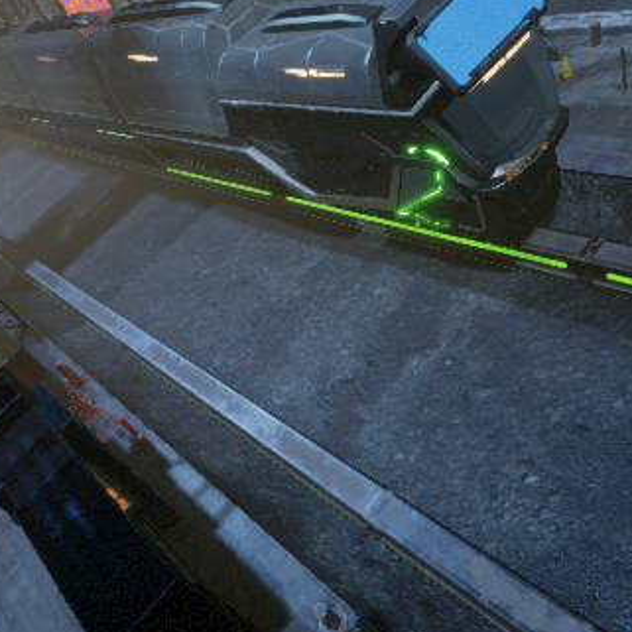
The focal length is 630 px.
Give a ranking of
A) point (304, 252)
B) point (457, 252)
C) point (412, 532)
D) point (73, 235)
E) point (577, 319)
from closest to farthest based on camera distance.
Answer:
point (412, 532)
point (577, 319)
point (457, 252)
point (304, 252)
point (73, 235)

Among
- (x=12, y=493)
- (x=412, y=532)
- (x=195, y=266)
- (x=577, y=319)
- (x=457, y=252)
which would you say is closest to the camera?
(x=12, y=493)

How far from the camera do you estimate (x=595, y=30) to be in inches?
671

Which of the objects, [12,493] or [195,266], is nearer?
[12,493]

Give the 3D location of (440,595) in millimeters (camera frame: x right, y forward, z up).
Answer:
(1957, 10060, -4525)

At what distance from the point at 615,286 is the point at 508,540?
557 centimetres

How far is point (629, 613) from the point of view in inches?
358

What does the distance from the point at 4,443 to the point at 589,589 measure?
9262 mm

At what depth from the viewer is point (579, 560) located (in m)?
9.81

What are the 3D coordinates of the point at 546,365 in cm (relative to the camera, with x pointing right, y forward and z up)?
(433, 1250, -100)

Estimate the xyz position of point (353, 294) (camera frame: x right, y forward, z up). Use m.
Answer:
(0.86, 16.04, 0.48)

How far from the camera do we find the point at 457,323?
46.2 feet

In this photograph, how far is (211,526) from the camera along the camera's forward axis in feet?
37.3

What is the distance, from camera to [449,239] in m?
15.7

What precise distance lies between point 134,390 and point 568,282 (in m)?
10.6

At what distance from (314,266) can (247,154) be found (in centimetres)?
353

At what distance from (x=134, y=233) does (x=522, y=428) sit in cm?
1629

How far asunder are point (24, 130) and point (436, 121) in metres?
27.9

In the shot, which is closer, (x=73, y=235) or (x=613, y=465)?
(x=613, y=465)

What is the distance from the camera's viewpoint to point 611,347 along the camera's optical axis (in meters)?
12.3

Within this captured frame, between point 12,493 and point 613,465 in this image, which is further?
point 613,465

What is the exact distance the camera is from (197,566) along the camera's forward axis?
1087cm

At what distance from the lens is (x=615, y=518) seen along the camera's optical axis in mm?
10063
